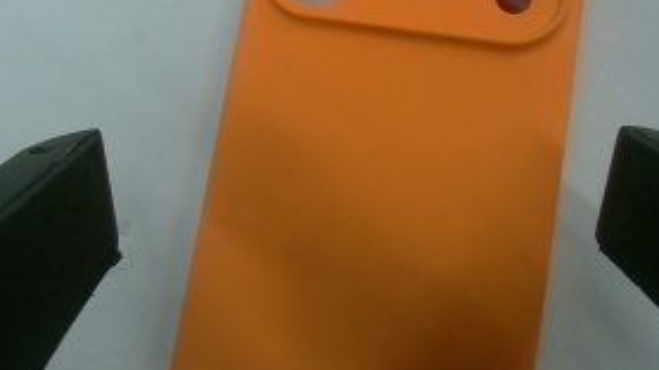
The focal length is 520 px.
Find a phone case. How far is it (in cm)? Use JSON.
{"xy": [387, 219], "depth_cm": 11.1}
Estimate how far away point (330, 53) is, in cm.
11.7
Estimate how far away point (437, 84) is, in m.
0.114
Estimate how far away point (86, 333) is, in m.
0.125
